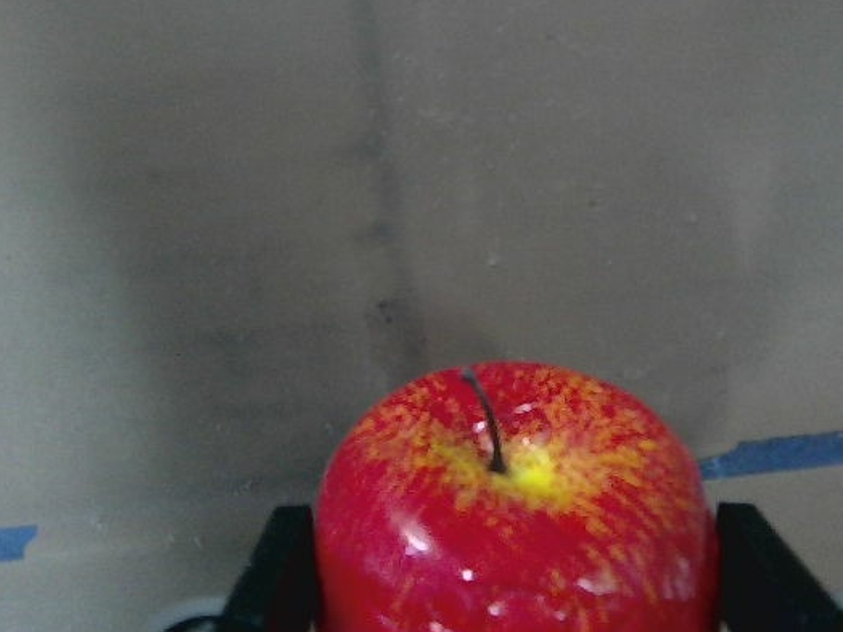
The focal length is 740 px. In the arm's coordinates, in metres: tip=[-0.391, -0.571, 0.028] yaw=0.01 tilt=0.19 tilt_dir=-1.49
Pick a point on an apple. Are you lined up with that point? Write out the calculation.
Apple: pixel (509, 499)
Going straight down, the gripper lands at: (508, 446)
Error right in the picture: about -0.004 m
Error up in the picture: about 0.026 m, ignoring height (the point only appears below the landing spot because of the viewpoint)
Picture right, in the arm's axes = (cos(yaw), sin(yaw)) = (cos(0.01), sin(0.01)) = (1.000, 0.010)
Picture up, in the arm's axes = (-sin(yaw), cos(yaw)) = (-0.010, 1.000)
Move = error right * picture right + error up * picture up = -0.004 * (1.000, 0.010) + 0.026 * (-0.010, 1.000) = (-0.004, 0.026) m
Target = tip + move = (-0.391, -0.571) + (-0.004, 0.026) = (-0.395, -0.545) m
Distance to move = sqrt((-0.004)^2 + 0.026^2) = 0.026 m
Lined up (within 0.02 m)? 0.026 >= 0.02, so no
